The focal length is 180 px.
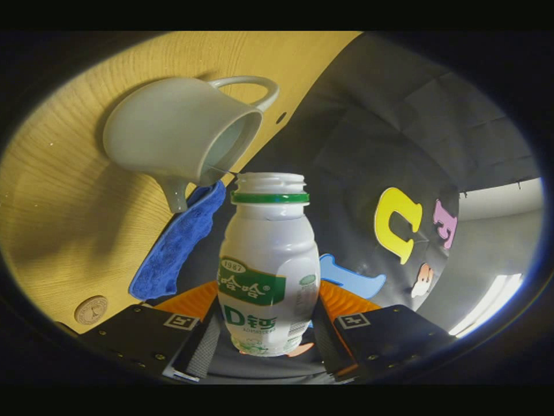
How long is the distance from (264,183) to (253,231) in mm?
27

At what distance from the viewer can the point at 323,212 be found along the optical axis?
1.730ft

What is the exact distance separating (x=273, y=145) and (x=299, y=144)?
7.8 cm

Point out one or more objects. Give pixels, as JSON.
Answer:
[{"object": "teapot", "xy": [180, 136]}, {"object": "counter", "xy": [59, 231]}, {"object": "water bottle", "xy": [268, 271]}, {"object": "coaster", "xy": [91, 310]}, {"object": "blue cloth", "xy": [178, 242]}]

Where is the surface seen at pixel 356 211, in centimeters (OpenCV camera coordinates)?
(26.0, 0.8, 52.1)

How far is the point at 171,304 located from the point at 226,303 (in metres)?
0.037

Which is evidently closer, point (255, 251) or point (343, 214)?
point (255, 251)

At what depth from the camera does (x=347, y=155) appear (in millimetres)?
478

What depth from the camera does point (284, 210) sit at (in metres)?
0.084

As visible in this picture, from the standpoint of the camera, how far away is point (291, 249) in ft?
0.264

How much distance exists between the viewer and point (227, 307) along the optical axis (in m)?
0.086

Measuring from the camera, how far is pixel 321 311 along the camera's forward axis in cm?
8.9

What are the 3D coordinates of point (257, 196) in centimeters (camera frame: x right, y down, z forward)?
(-0.9, -0.6, 8.1)

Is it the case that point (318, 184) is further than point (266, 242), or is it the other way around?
point (318, 184)

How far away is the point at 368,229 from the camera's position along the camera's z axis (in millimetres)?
520

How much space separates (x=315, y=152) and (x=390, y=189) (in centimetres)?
28.9

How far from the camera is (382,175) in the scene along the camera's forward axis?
483 mm
